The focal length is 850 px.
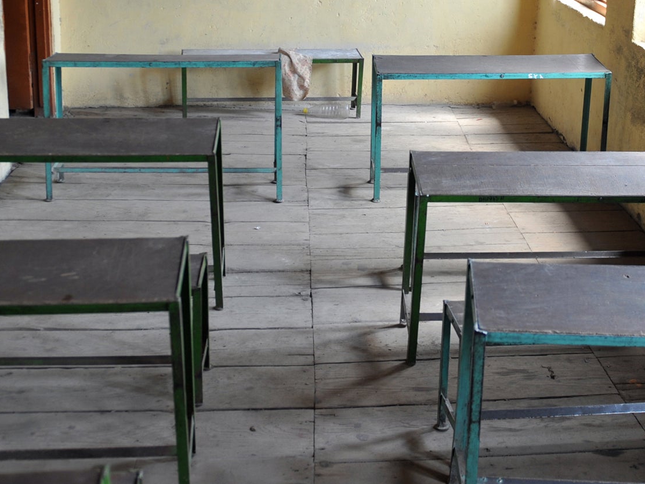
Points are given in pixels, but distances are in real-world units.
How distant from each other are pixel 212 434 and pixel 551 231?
82.3 inches

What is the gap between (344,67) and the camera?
5.89 metres

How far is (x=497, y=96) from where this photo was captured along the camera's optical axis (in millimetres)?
6029

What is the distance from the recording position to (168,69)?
18.8ft

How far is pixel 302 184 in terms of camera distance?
14.6 feet

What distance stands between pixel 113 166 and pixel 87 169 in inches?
24.2

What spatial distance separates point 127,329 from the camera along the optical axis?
2920 millimetres

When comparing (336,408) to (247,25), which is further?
(247,25)

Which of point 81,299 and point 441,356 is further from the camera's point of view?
point 441,356

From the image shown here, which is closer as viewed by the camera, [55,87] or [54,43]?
[55,87]

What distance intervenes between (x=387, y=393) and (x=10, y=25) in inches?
150

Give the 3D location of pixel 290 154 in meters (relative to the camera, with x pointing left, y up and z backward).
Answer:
(0.19, 0.51, -4.94)

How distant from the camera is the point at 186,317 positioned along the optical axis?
6.66ft

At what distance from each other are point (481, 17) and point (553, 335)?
4.56m

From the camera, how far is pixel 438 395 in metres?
2.51

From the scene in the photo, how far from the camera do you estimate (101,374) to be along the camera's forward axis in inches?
104

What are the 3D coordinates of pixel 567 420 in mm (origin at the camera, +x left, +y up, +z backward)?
(-712, -518, -2458)

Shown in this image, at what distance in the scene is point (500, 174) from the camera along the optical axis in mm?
2697

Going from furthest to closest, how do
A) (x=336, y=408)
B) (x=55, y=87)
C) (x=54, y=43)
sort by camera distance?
1. (x=54, y=43)
2. (x=55, y=87)
3. (x=336, y=408)

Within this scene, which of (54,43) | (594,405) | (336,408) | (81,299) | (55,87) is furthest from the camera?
(54,43)

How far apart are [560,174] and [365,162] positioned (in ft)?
7.19

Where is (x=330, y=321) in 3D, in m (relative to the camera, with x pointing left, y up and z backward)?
(-0.03, -0.28, -3.02)

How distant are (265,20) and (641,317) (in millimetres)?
4429
